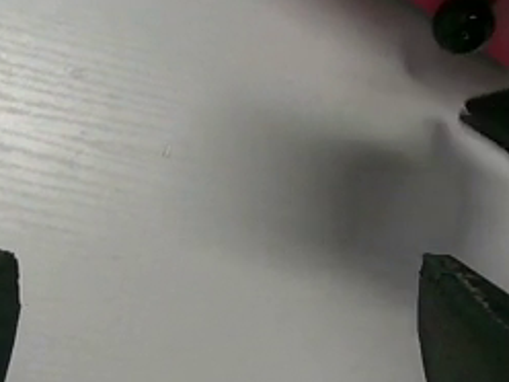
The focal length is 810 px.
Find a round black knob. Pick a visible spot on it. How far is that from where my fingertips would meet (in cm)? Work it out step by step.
Where the fingertips would meet: at (214, 271), depth ≈ 14.9 cm
Round black knob: at (466, 19), depth ≈ 38.7 cm
Forward = object depth - fingertip depth = 38.7 - 14.9 = 23.8 cm
Right of the fingertips ≈ 11.3 cm
Down from the fingertips ≈ -9.4 cm
Straight-line distance = sqrt(forward^2 + right^2 + down^2) = sqrt(23.8^2 + 11.3^2 + (-9.4)^2) = 28.0 cm
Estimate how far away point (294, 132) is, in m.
0.379
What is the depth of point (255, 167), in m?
0.366
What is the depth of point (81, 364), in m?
0.314
